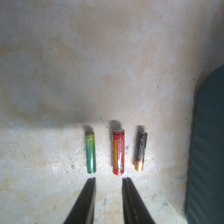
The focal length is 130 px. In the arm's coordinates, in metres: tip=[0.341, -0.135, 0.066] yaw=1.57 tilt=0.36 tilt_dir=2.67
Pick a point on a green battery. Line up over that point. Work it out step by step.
Green battery: pixel (90, 153)
Where the gripper would land: (105, 151)
Error right in the image ~ -0.016 m
Error up in the image ~ 0.003 m
Image right, in the arm's axes = (cos(yaw), sin(yaw)) = (cos(1.57), sin(1.57)) = (0.001, 1.000)
Image up, in the arm's axes = (-sin(yaw), cos(yaw)) = (-1.000, 0.001)
Move = error right * image right + error up * image up = -0.016 * (0.001, 1.000) + 0.003 * (-1.000, 0.001) = (-0.003, -0.016) m
Goal = tip + move = (0.341, -0.135) + (-0.003, -0.016) = (0.338, -0.151) m
Distance to move = sqrt((-0.003)**2 + (-0.016)**2) = 0.016 m
Lined up to begin with (within 0.02 m)? 0.016 < 0.02, so yes
